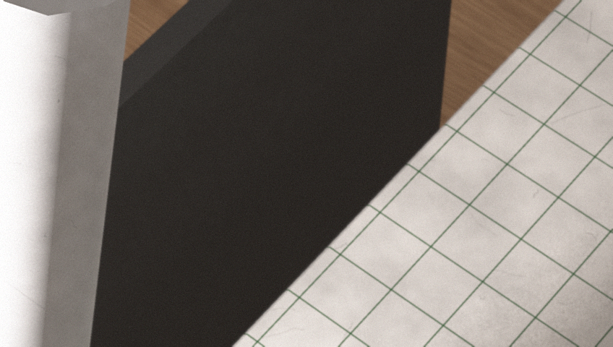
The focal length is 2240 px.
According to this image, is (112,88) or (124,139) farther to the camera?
(124,139)

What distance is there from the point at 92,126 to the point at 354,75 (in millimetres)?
853

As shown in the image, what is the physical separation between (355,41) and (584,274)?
0.867ft

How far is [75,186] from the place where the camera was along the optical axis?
71.5 centimetres

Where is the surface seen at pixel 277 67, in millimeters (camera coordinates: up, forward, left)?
(67, 1427, 19)

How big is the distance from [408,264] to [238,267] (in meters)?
0.249

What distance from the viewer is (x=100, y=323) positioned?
1.423 metres

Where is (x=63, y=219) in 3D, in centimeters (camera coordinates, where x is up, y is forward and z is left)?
(-1.5, 72.5, 7.8)

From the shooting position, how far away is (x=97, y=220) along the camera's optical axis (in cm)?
74.8

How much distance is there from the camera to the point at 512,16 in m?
2.627

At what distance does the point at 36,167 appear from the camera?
697 millimetres

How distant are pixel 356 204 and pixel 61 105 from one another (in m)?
1.019

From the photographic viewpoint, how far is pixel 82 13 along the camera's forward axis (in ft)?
2.131

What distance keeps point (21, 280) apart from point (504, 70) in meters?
0.719

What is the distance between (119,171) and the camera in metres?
1.323

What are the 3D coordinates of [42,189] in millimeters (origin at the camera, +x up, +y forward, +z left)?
(-5, 707, 83)

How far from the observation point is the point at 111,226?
1.356 m

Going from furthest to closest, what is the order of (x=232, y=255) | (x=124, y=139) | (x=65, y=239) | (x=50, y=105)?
1. (x=232, y=255)
2. (x=124, y=139)
3. (x=65, y=239)
4. (x=50, y=105)

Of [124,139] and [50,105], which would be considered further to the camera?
[124,139]

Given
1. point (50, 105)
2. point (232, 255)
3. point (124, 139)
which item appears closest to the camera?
point (50, 105)

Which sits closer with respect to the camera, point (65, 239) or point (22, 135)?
point (22, 135)

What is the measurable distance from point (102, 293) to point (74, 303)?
0.632 m

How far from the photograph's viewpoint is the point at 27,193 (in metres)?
0.706
